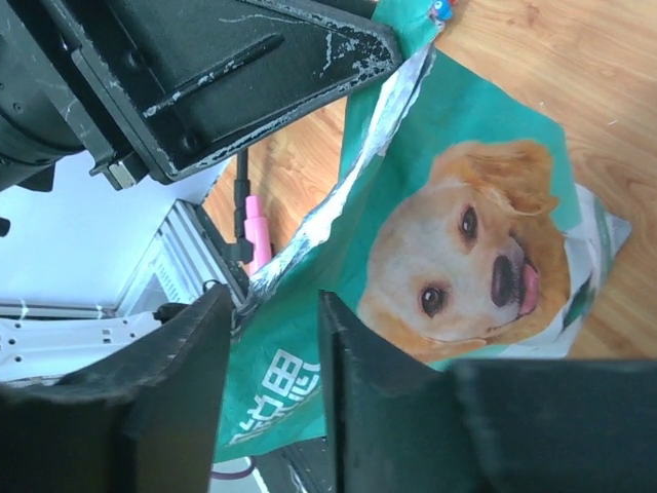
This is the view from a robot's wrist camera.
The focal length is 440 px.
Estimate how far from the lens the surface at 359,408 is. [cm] Roughly 6.1 cm from the viewpoint.
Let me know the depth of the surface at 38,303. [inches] Maybe 30.2 in.
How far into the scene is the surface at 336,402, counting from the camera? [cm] I'd estimate 9.7 cm.
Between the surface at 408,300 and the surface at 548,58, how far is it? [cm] Approximately 39.7 cm.
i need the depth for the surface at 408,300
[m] Estimated at 0.168 m.
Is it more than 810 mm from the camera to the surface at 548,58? no
